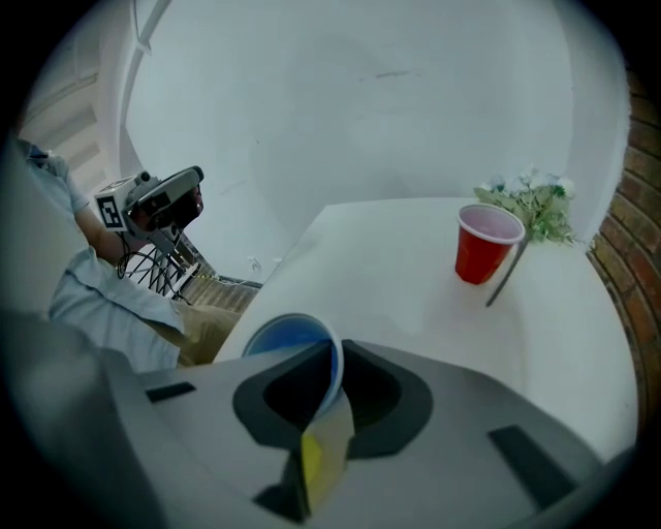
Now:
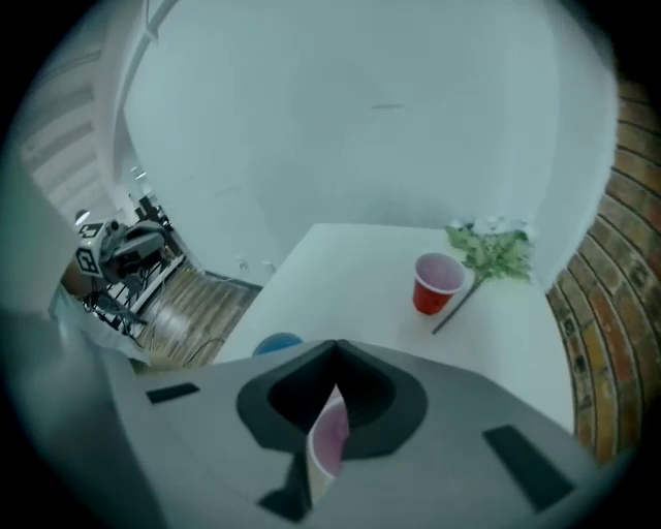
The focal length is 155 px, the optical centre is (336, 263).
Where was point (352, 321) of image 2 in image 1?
[383, 301]
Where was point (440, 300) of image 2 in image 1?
[497, 257]
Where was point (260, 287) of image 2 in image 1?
hidden
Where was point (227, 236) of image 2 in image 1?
[237, 236]
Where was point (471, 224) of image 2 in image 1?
[501, 185]
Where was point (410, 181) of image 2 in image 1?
[425, 149]
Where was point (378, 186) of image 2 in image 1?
[391, 158]
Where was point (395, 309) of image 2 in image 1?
[435, 282]
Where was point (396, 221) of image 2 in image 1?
[414, 196]
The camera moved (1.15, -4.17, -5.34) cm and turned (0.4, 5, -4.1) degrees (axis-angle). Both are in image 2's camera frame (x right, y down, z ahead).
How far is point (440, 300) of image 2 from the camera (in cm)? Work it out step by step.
In image 1: (497, 257)
Lens distortion: too large to triangulate
Depth ~ 18.0 cm
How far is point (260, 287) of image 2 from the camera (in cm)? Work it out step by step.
In image 1: hidden, so can't triangulate
Depth ~ 129.5 cm
